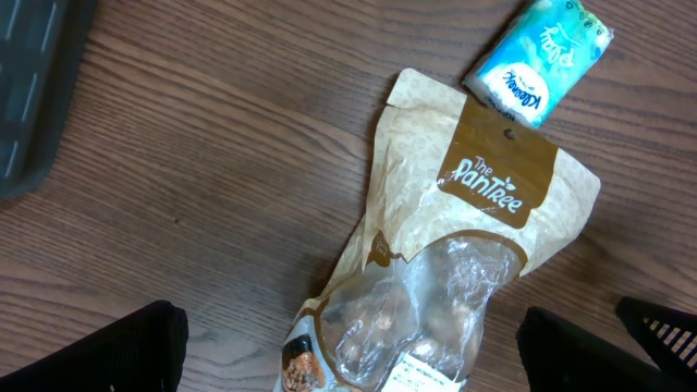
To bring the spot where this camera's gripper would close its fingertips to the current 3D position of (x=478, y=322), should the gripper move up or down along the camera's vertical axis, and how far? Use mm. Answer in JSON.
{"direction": "down", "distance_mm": 44}

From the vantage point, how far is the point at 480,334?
221 mm

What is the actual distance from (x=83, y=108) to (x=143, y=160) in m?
0.05

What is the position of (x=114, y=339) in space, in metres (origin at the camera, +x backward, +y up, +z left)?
(-0.071, -0.029, 0.048)

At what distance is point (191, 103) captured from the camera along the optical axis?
0.23 metres

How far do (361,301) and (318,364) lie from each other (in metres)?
0.04

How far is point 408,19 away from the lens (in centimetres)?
23.0

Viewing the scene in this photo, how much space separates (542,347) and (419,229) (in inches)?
4.84

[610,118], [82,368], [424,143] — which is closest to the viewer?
[82,368]

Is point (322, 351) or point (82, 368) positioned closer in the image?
point (82, 368)

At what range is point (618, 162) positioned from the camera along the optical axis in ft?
0.81

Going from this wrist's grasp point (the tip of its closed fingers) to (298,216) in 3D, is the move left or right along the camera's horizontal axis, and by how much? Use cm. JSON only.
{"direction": "left", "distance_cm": 3.3}

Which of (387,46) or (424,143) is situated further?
(387,46)

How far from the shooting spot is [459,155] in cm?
20.1

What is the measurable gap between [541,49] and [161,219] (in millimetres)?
261

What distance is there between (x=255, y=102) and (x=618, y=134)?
251 millimetres

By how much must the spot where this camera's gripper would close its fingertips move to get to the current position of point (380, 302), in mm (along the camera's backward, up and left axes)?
(-124, -32, -20)

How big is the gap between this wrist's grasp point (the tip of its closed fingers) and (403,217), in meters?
0.12

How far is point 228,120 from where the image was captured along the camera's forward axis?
0.755 ft

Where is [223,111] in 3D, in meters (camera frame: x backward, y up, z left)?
(-0.229, 0.055, 0.082)

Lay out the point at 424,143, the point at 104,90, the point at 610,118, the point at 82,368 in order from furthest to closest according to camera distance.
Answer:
the point at 610,118 > the point at 104,90 > the point at 424,143 > the point at 82,368

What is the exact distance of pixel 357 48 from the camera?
23.0cm

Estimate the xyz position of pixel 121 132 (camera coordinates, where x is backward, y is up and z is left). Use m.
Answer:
(-0.227, 0.042, 0.148)

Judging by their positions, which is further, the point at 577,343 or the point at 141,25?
the point at 141,25

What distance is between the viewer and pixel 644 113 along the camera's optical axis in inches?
9.64

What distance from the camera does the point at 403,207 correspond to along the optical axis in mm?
203

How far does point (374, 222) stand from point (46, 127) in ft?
0.67
